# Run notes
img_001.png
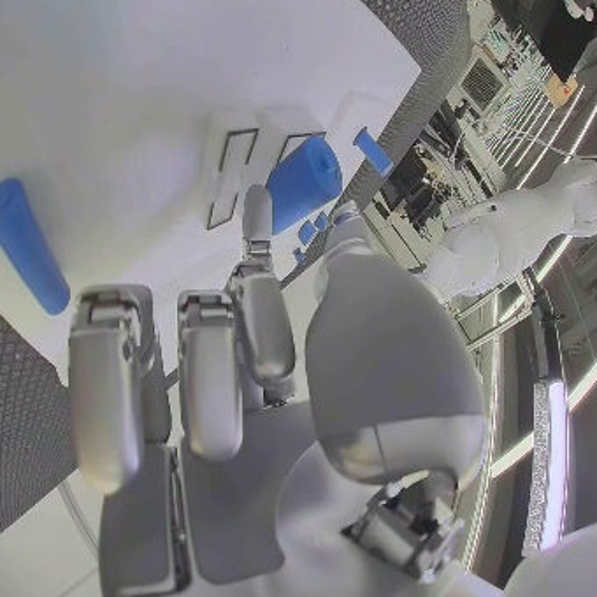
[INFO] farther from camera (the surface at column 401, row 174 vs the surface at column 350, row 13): The surface at column 401, row 174
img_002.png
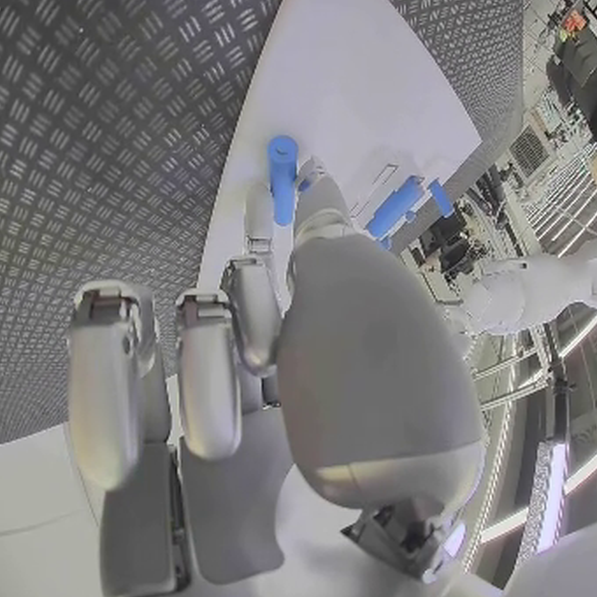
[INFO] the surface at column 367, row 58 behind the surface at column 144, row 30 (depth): 1.7 inches
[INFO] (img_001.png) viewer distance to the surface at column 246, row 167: 4.6 inches
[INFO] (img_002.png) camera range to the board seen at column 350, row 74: 3.6 inches
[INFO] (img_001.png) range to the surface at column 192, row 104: 3.0 inches
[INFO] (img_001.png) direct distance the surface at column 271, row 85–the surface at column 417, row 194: 75.7 inches
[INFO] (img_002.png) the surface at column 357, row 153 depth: 5.8 inches
